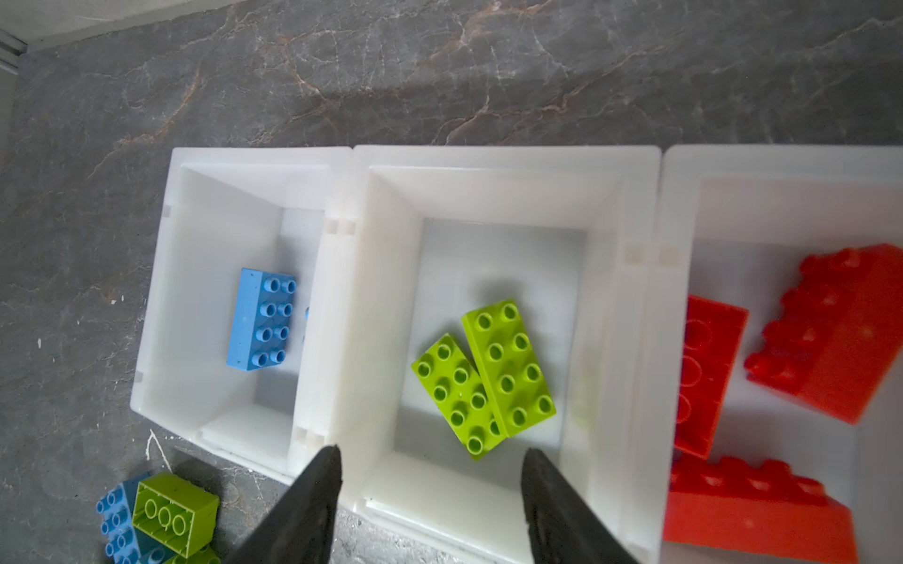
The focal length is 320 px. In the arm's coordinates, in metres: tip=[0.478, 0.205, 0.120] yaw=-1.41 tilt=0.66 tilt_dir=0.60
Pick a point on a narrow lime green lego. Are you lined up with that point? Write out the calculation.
Narrow lime green lego: pixel (174, 515)
Going straight down, the gripper lands at: (478, 397)
Error right in the image ≈ -0.234 m
Error up in the image ≈ -0.096 m
Image right, in the arm's axes = (cos(yaw), sin(yaw)) = (cos(-1.41), sin(-1.41)) = (0.160, -0.987)
Image up, in the arm's axes = (-sin(yaw), cos(yaw)) = (0.987, 0.160)
Move = error right × image right + error up × image up = -0.234 × (0.160, -0.987) + (-0.096) × (0.987, 0.160) = (-0.132, 0.216) m
Target = tip + move = (0.478, 0.205) + (-0.132, 0.216) = (0.346, 0.421) m
Distance to move = √((-0.132)² + 0.216²) = 0.253 m
Lined up (within 0.02 m)? 0.253 ≥ 0.02, so no
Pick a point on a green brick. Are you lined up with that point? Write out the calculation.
Green brick: pixel (443, 369)
Going straight down, the gripper lands at: (478, 397)
Error right in the image ≈ -0.021 m
Error up in the image ≈ 0.014 m
Image right, in the arm's axes = (cos(yaw), sin(yaw)) = (cos(-1.41), sin(-1.41)) = (0.160, -0.987)
Image up, in the arm's axes = (-sin(yaw), cos(yaw)) = (0.987, 0.160)
Move = error right × image right + error up × image up = -0.021 × (0.160, -0.987) + 0.014 × (0.987, 0.160) = (0.010, 0.023) m
Target = tip + move = (0.478, 0.205) + (0.010, 0.023) = (0.488, 0.228) m
Distance to move = √(0.010² + 0.023²) = 0.025 m
Lined up (within 0.02 m)? 0.025 ≥ 0.02, so no
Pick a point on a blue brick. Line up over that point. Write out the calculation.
Blue brick: pixel (265, 298)
Going straight down, the gripper lands at: (478, 397)
Error right in the image ≈ -0.141 m
Error up in the image ≈ 0.055 m
Image right, in the arm's axes = (cos(yaw), sin(yaw)) = (cos(-1.41), sin(-1.41)) = (0.160, -0.987)
Image up, in the arm's axes = (-sin(yaw), cos(yaw)) = (0.987, 0.160)
Move = error right × image right + error up × image up = -0.141 × (0.160, -0.987) + 0.055 × (0.987, 0.160) = (0.032, 0.148) m
Target = tip + move = (0.478, 0.205) + (0.032, 0.148) = (0.510, 0.353) m
Distance to move = √(0.032² + 0.148²) = 0.151 m
Lined up already (within 0.02 m)? 0.151 ≥ 0.02, so no
